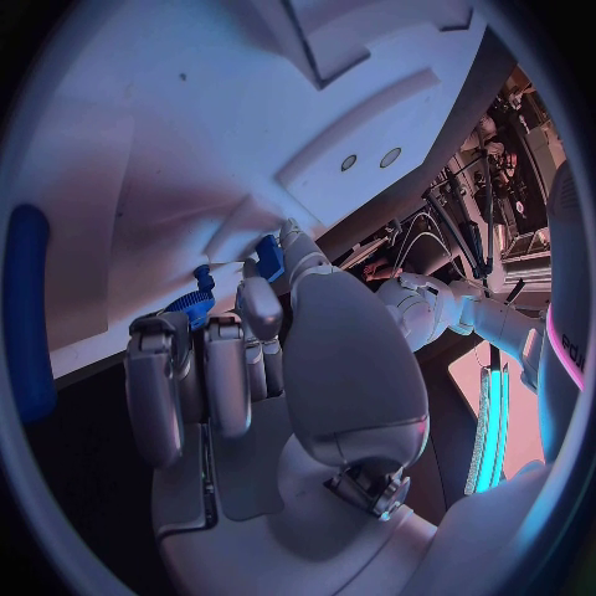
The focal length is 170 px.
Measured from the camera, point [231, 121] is 45 mm away.
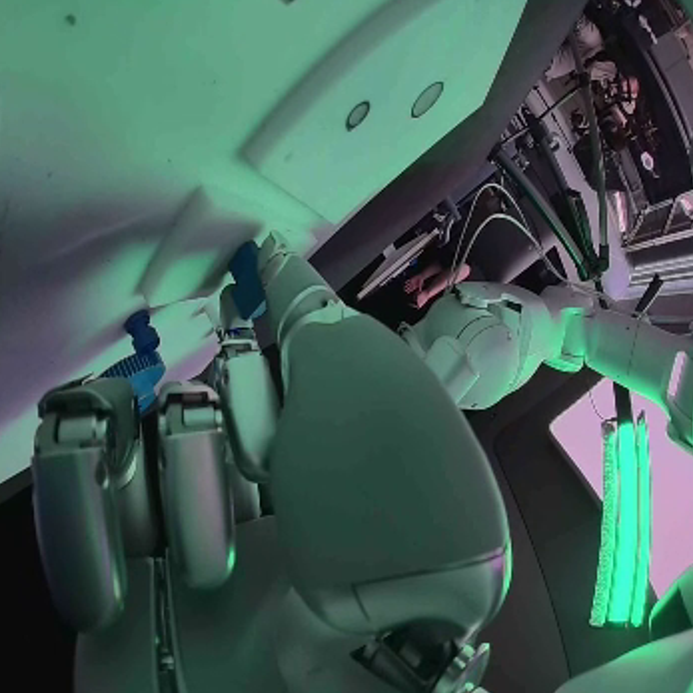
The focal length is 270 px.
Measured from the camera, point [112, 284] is 75 mm away.
